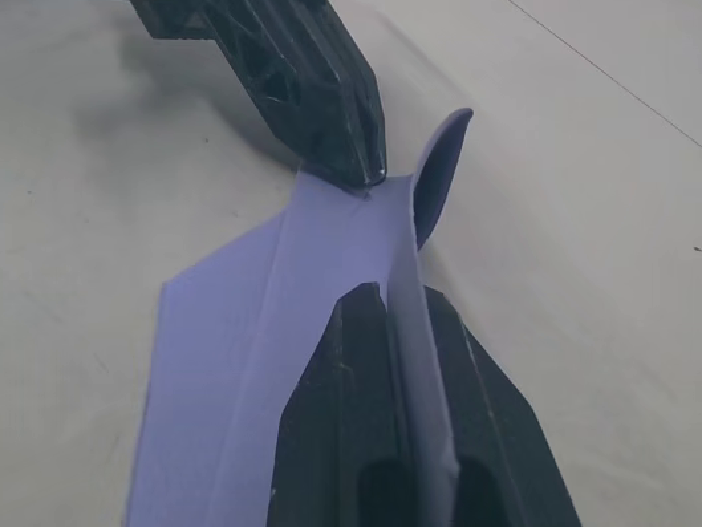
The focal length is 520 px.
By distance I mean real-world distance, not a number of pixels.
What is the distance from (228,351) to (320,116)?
0.071m

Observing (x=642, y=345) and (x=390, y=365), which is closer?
(x=390, y=365)

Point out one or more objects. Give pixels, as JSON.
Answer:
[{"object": "paper", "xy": [430, 191]}]

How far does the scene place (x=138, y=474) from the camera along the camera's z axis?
0.311 feet

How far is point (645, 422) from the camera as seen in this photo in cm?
12.9

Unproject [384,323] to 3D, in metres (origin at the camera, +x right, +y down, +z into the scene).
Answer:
(0.005, 0.009, 0.078)

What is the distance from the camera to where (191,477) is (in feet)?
0.298

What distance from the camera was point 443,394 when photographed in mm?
65

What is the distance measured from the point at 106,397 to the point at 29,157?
7.9cm

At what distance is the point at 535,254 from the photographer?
16.1 cm

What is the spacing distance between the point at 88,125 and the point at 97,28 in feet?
0.197

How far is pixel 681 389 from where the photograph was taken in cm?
13.9

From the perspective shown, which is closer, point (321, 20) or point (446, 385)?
point (446, 385)

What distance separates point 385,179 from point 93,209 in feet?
0.263

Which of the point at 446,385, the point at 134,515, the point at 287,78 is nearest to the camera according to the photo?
the point at 446,385

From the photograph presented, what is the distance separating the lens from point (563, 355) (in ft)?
0.450

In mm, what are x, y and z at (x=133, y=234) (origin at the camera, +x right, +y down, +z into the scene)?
(-56, -8, 133)

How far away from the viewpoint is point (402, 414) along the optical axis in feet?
0.218
